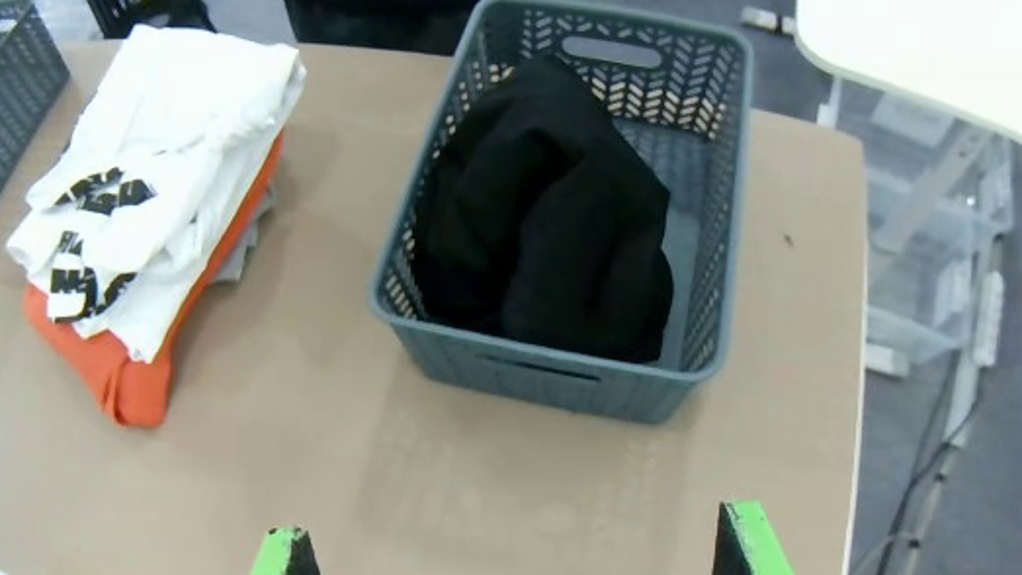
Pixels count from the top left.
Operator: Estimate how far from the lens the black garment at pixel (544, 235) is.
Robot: 0.418 m.
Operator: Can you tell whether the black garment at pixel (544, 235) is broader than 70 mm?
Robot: Yep.
